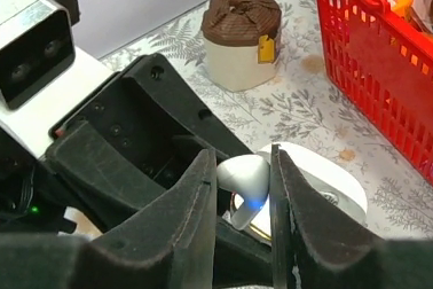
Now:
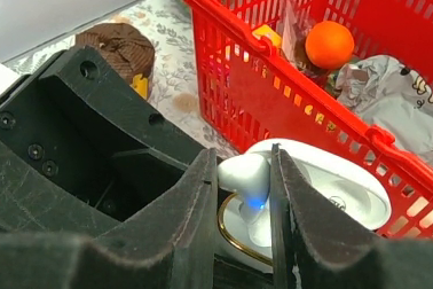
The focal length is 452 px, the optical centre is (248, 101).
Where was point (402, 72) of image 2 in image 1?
out of view
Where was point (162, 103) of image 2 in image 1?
[290, 64]
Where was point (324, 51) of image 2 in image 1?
out of view
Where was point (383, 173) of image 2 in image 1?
out of view
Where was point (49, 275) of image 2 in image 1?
on the gripper
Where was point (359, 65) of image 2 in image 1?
out of view
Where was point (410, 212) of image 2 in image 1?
out of view
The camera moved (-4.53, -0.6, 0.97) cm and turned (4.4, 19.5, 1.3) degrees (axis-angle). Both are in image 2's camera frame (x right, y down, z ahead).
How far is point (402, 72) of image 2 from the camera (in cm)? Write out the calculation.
In image 1: out of view, so can't triangulate
Depth ≈ 56.3 cm
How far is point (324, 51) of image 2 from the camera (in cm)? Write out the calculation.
In image 1: out of view, so can't triangulate
Depth ≈ 69.0 cm
